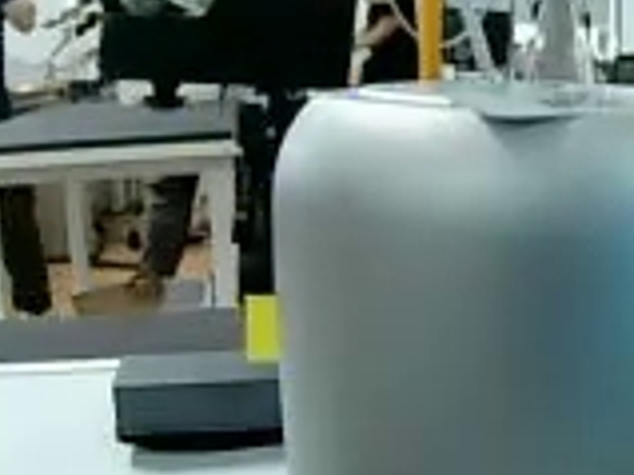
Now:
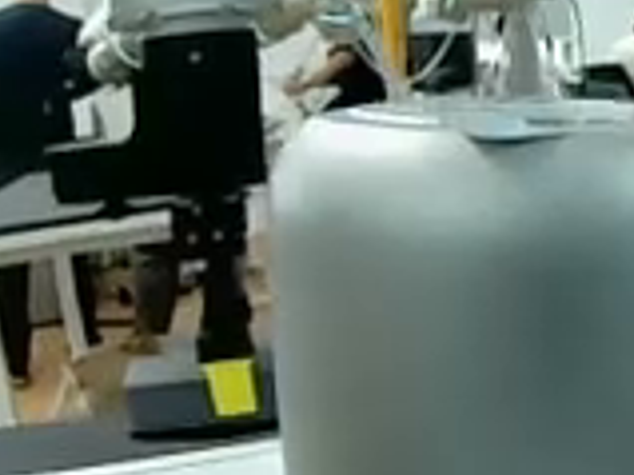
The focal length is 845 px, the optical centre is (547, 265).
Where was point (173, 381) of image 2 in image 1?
moved
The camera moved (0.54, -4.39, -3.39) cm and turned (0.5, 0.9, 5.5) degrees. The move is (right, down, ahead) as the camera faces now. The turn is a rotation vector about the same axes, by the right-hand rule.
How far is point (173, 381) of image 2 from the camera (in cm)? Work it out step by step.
Match in image 1: it moved, so can't triangulate
Depth by eye ≈ 40.5 cm
